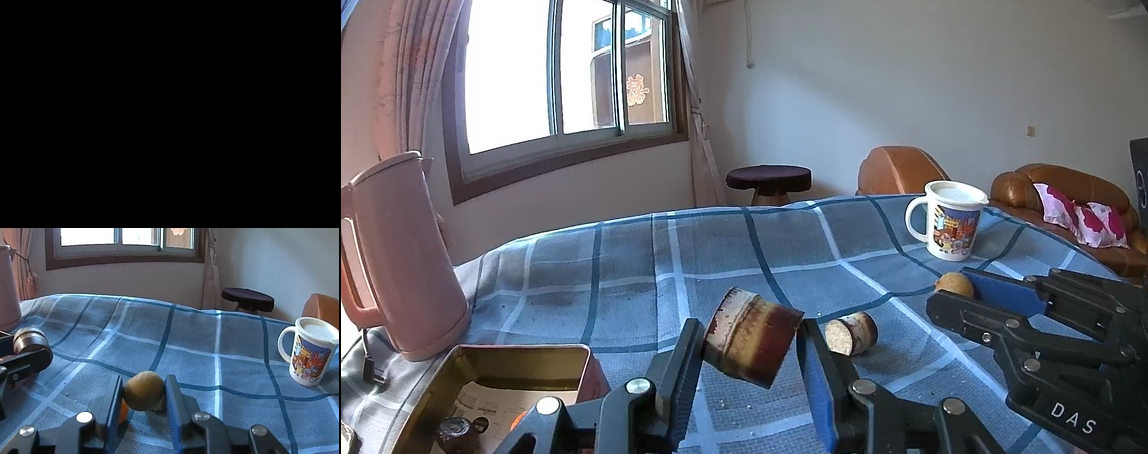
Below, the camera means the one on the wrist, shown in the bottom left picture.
**Question:** Quick one: is the round yellow-brown fruit located at x=143, y=391 under 1 centimetre wide?
1: No
2: Yes
**Answer:** 1

